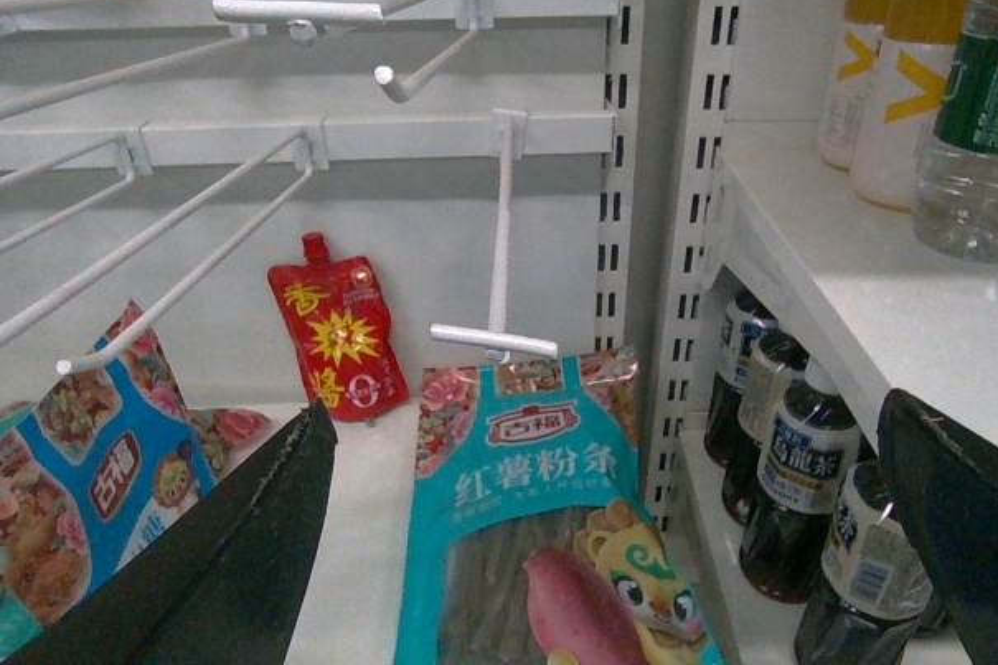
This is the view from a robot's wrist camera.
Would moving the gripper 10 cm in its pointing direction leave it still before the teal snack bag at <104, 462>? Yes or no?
Yes.
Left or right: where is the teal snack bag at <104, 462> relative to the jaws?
Left.
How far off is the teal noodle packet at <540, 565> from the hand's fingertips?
Approximately 355 mm.
